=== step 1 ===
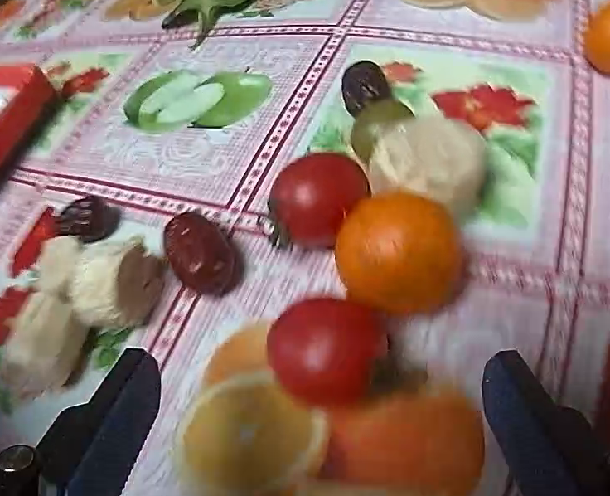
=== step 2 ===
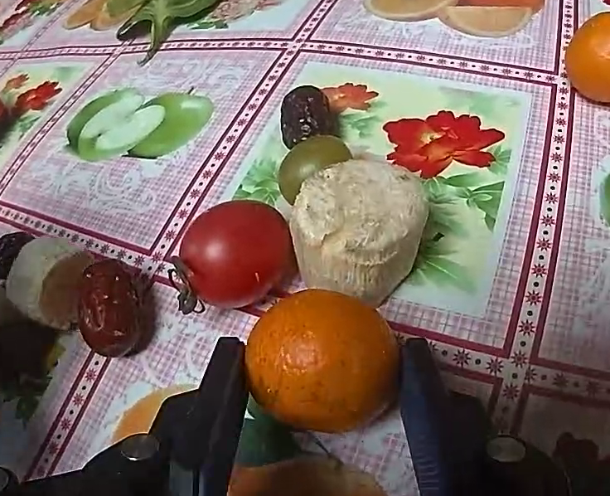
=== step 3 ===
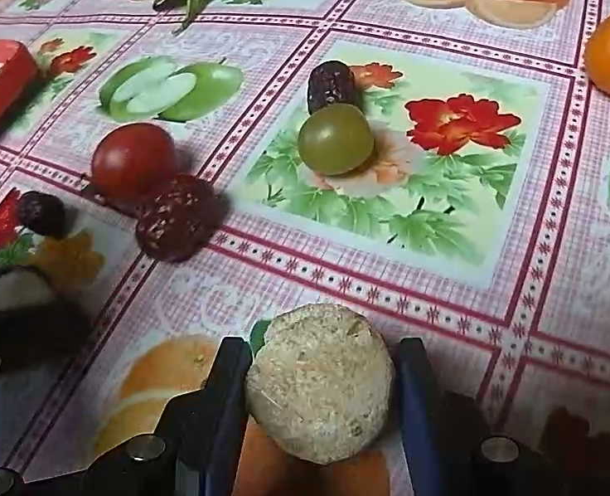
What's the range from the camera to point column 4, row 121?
263 mm
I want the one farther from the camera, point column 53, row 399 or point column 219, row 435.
Point column 53, row 399
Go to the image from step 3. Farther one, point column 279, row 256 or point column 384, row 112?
Point column 384, row 112
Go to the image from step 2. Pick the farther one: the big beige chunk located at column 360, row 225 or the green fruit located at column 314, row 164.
The green fruit
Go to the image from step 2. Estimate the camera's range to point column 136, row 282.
162 mm
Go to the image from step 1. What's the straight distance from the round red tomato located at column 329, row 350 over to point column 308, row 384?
11 mm
